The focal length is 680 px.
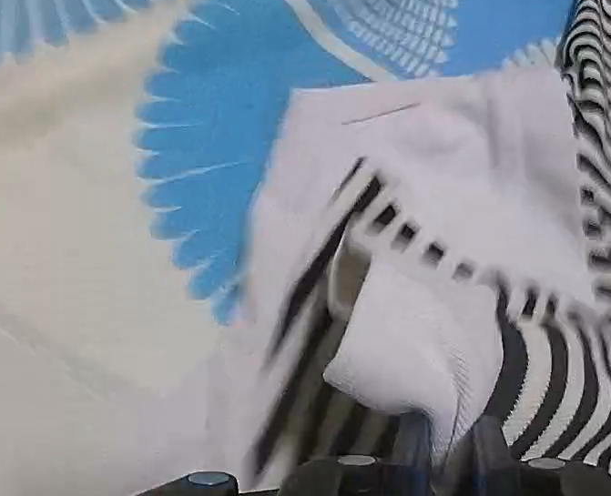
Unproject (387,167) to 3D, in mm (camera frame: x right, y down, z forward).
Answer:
(35, -35, 294)

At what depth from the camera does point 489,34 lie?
1.158 feet

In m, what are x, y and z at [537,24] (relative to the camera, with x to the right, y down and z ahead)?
(0.132, -0.134, 0.369)

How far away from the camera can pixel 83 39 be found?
0.28 m

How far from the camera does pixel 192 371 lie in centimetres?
23.5

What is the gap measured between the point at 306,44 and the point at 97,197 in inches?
4.91

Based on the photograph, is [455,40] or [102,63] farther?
[455,40]

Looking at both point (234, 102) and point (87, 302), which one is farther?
point (234, 102)

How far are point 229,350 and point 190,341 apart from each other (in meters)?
0.01

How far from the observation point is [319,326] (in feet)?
0.83

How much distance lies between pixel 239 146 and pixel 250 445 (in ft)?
0.40

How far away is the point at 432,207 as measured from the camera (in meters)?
0.29

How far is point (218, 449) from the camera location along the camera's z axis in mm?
225

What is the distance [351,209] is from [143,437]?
0.12 m

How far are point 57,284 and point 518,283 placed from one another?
7.51 inches

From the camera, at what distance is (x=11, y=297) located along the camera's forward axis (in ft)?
0.76

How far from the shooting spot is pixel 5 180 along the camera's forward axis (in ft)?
0.81

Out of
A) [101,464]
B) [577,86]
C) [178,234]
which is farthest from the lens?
[577,86]

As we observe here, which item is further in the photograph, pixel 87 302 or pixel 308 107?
pixel 308 107

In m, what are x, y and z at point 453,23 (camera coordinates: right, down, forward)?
(0.076, -0.123, 0.348)

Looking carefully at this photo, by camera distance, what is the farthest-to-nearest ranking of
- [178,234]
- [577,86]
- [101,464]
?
[577,86] > [178,234] > [101,464]

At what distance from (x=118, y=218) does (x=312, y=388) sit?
9.7cm

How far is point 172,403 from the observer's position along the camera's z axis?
22.8 centimetres
